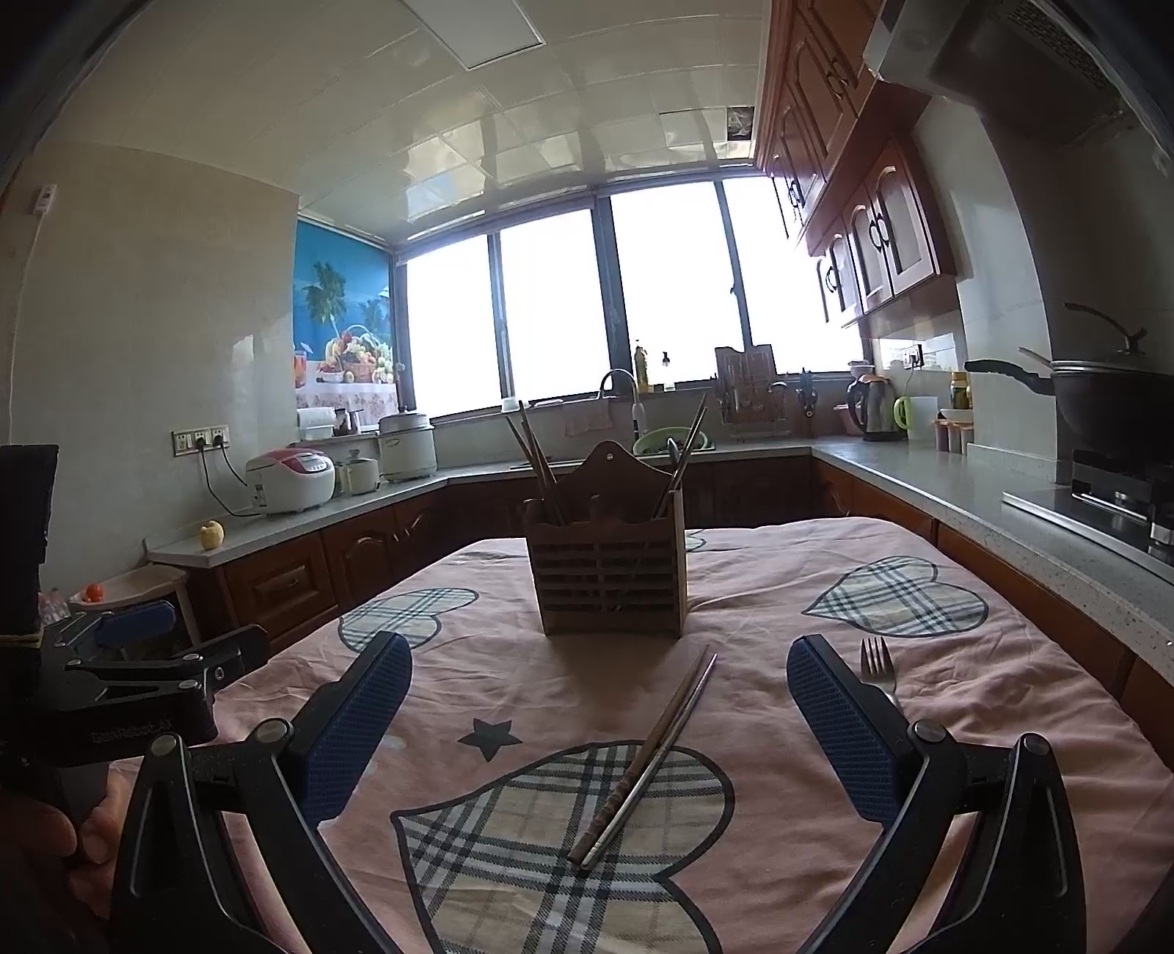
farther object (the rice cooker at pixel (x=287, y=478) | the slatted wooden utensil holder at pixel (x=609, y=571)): The rice cooker.
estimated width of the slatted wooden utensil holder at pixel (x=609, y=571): 15.1 centimeters.
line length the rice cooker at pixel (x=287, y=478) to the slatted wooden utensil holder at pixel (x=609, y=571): 128.8 centimeters.
